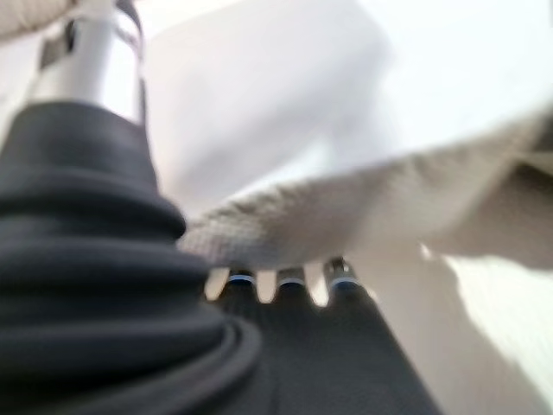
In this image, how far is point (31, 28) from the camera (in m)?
0.761

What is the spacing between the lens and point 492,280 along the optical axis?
0.843 ft

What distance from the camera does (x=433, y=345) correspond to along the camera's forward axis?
0.225m

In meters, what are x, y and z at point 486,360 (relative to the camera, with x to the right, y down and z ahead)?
(0.202, 0.153, 0.242)

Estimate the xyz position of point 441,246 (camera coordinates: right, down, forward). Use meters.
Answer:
(0.169, 0.053, 0.250)

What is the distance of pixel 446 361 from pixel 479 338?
4.3 cm

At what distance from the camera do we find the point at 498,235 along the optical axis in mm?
265

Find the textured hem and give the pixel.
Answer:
(346,217)

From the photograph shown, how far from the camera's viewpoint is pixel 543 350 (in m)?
0.248

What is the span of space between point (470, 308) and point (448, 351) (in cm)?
4.4

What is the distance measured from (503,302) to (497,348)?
42mm

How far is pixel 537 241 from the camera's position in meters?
0.266

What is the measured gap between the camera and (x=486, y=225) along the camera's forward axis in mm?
264

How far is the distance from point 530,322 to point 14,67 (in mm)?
929

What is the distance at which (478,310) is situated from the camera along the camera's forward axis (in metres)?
0.246
